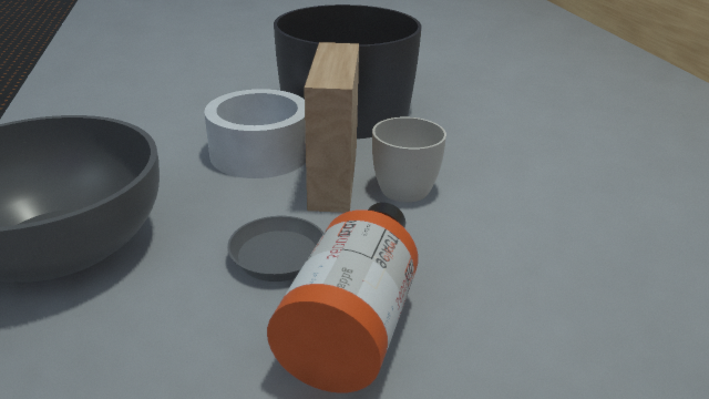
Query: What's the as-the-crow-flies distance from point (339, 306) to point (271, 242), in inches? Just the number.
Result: 6
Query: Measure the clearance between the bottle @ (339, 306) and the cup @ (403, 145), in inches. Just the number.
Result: 3
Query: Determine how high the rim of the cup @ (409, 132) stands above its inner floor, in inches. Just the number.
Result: 2
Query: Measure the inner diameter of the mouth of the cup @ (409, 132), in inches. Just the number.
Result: 2
